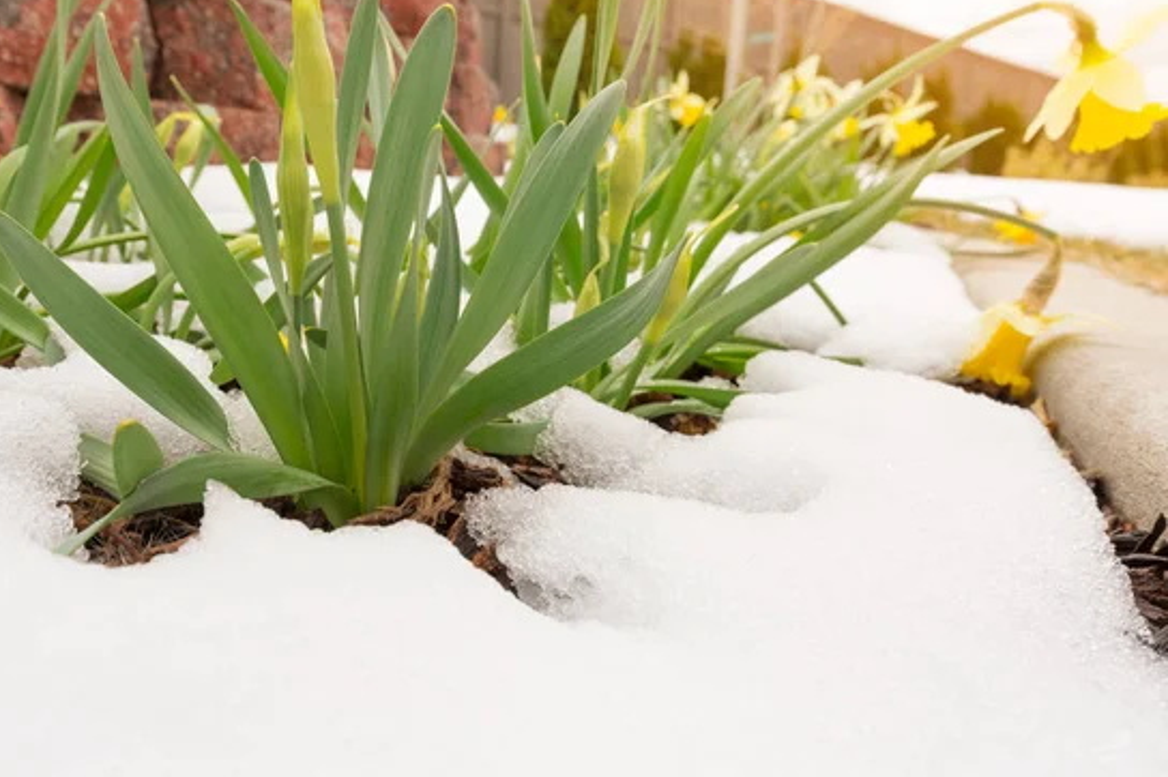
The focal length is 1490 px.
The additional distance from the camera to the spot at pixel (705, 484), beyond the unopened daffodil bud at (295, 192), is 0.123 m.
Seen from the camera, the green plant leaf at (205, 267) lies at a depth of 0.731 m.
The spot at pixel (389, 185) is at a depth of 0.727 m.
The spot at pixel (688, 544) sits 0.732 m from the camera.
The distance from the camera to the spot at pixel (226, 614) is 0.655 m.
